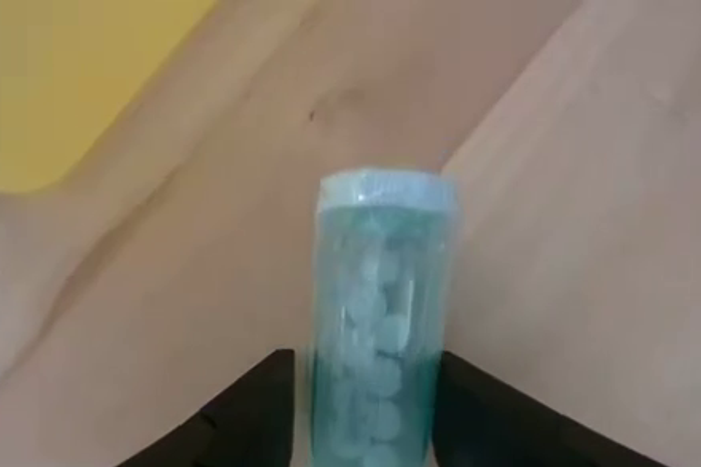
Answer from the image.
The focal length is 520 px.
<question>What depth would a depth sensor at the camera report for the cap? No need to be exact.</question>
<answer>About 10 centimetres</answer>
<question>For the cap, give the up-or-down offset from the gripper's boresight in the wrist image. No need to be exact.</question>
<answer>4 centimetres up</answer>
<question>Find: distance between gripper tips and the teal bottle. No need to be exact.</question>
<answer>About 1 centimetre</answer>
